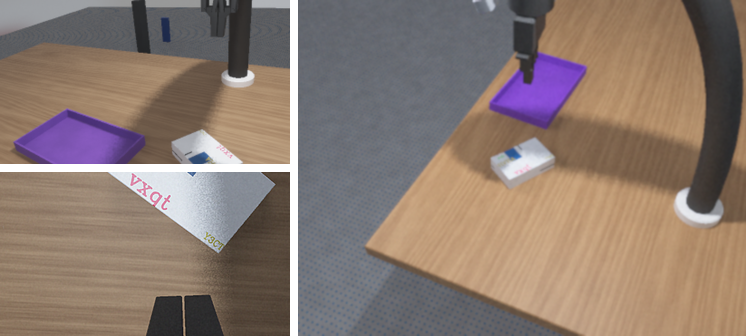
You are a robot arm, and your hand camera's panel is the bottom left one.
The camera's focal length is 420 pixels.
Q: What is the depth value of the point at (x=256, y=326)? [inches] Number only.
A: 16.2
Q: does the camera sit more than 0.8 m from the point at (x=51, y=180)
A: No
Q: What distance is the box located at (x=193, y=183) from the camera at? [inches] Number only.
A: 13.2
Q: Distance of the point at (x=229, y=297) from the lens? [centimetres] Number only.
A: 40.1
